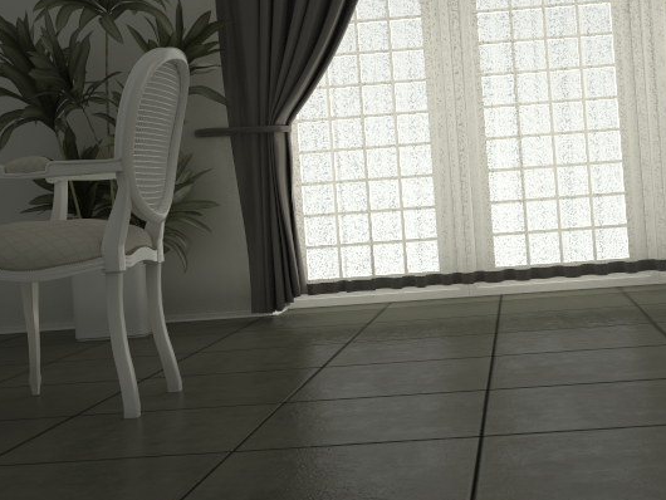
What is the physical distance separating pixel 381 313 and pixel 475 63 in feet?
4.33

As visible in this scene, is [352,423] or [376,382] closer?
[352,423]

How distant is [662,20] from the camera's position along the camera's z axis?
17.5 ft

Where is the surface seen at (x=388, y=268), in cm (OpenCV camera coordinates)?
(28, 9, 560)

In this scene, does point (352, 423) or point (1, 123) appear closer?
point (352, 423)

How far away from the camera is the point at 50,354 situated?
4.90 meters

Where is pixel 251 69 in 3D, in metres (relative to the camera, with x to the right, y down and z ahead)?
(-0.39, -0.88, 5.45)

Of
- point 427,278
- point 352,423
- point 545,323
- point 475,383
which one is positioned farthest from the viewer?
point 427,278

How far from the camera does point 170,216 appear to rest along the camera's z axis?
5.54 meters

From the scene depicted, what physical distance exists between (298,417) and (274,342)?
1650 mm

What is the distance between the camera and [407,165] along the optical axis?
5.58 meters

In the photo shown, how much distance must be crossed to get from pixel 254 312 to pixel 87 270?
94.0 inches

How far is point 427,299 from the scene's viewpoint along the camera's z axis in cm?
587

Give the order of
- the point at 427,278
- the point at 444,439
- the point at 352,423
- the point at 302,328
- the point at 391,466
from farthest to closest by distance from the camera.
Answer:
the point at 427,278 > the point at 302,328 > the point at 352,423 > the point at 444,439 > the point at 391,466

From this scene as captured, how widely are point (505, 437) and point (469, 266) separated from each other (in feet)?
9.76

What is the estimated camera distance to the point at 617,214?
5.44 m

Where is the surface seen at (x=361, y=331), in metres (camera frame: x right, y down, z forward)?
(0.12, 0.34, 4.78)

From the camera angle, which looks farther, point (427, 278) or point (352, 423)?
point (427, 278)

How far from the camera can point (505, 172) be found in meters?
5.52

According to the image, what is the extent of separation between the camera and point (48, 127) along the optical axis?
5905 mm

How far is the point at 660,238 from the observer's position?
5.32 m

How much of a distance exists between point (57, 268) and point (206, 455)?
0.83 m

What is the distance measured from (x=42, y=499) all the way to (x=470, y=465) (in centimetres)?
89
